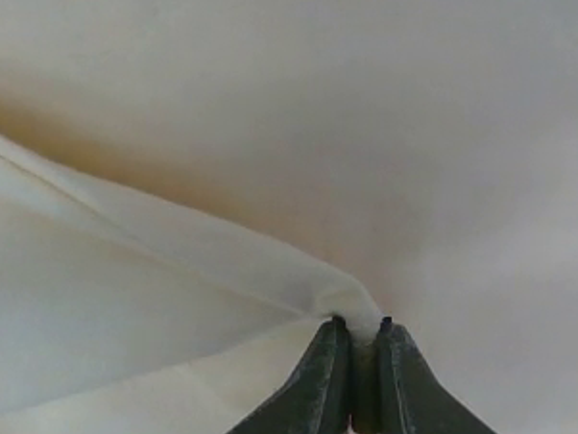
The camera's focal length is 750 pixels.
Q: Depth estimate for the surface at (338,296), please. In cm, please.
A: 18.2 centimeters
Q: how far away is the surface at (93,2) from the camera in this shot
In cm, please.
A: 14.0 centimeters
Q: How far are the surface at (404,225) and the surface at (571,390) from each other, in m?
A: 0.103 meters
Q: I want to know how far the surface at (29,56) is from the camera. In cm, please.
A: 14.5 centimeters
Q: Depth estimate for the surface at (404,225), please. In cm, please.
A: 18.3 centimeters
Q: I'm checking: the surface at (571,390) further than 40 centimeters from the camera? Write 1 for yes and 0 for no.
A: 0
